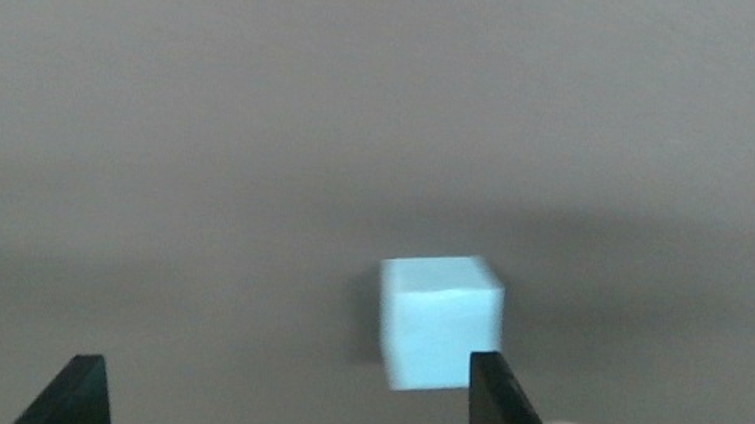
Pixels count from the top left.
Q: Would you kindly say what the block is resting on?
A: The block is resting on a plain grey surface.
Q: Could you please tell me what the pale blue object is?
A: A cube-shaped block
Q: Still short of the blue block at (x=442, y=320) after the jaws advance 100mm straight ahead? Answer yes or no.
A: Yes
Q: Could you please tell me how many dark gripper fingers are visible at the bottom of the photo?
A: Two fingers
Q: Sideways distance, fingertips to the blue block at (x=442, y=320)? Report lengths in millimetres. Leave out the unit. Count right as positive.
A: 75
